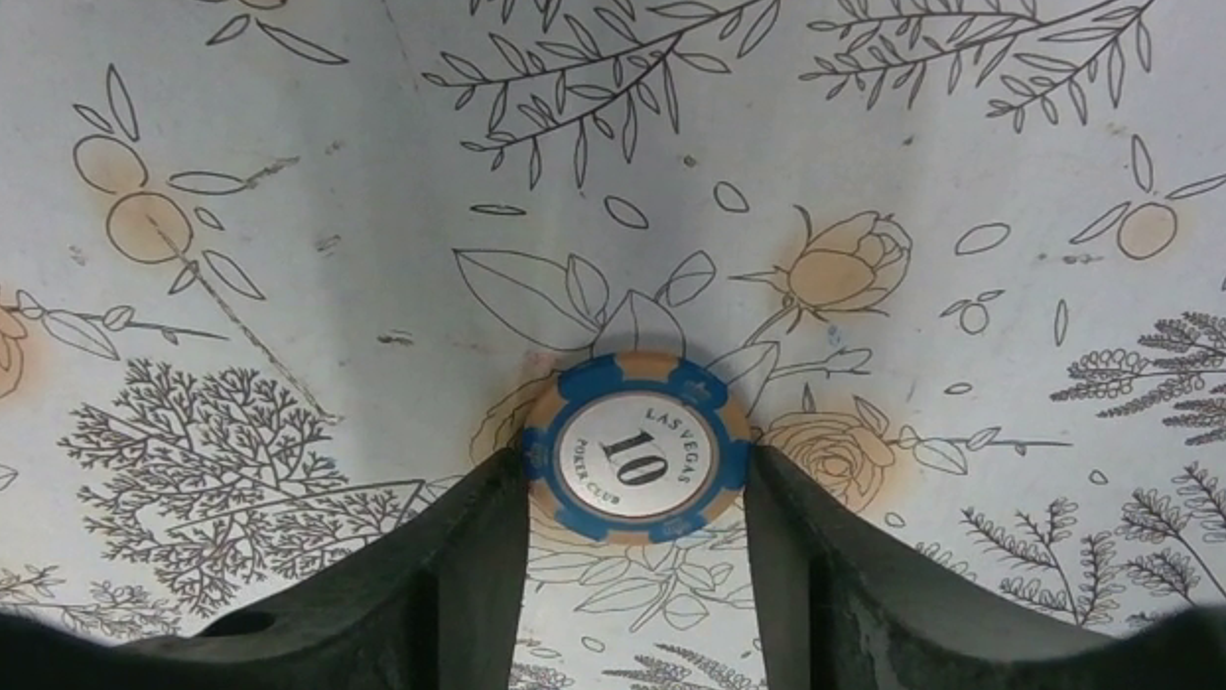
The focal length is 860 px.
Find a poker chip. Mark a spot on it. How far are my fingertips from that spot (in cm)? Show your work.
Where the fingertips would meet: pixel (636, 467), depth ≈ 14.9 cm
Poker chip: pixel (635, 432), depth ≈ 14.4 cm
Forward = object depth − fingertip depth = 14.4 − 14.9 = -0.5 cm
Right of the fingertips ≈ 0.0 cm
Down from the fingertips ≈ -0.7 cm
Distance = √(forward² + right² + down²) = √((-0.5)² + 0.0² + (-0.7)²) = 0.9 cm
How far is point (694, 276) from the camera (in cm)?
13.3
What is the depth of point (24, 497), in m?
0.152
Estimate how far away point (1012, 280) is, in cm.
13.4
